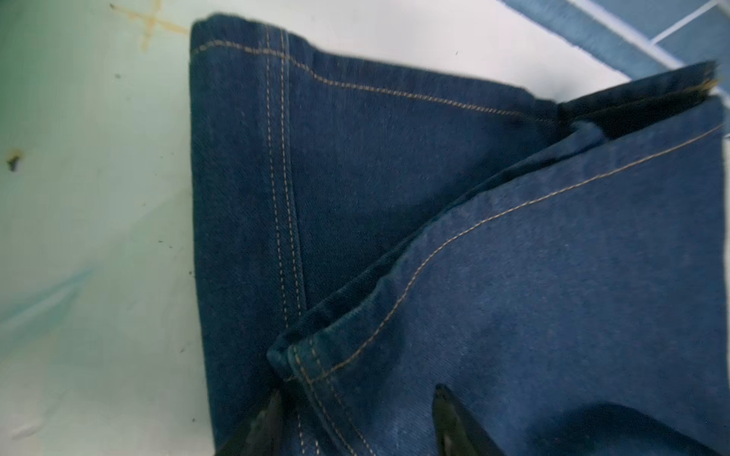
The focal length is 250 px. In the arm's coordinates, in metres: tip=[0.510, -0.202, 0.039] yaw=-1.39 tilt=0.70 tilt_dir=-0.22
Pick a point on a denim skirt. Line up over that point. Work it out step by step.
Denim skirt: pixel (394, 178)
Going straight down, the gripper lands at: (338, 379)
Gap right in the image ≈ 0.029 m
Gap up in the image ≈ 0.090 m
Image right, in the arm's axes = (cos(yaw), sin(yaw)) = (cos(-1.39), sin(-1.39)) = (0.180, -0.984)
Image up, in the arm's axes = (-sin(yaw), cos(yaw)) = (0.984, 0.180)
Move = gap right · image right + gap up · image up = 0.029 · (0.180, -0.984) + 0.090 · (0.984, 0.180) = (0.094, -0.012) m
New position = tip + move = (0.510, -0.202) + (0.094, -0.012) = (0.604, -0.214) m
Distance to move = √(0.094² + (-0.012)²) = 0.095 m
Lined up to begin with (within 0.02 m)? 0.095 ≥ 0.02, so no
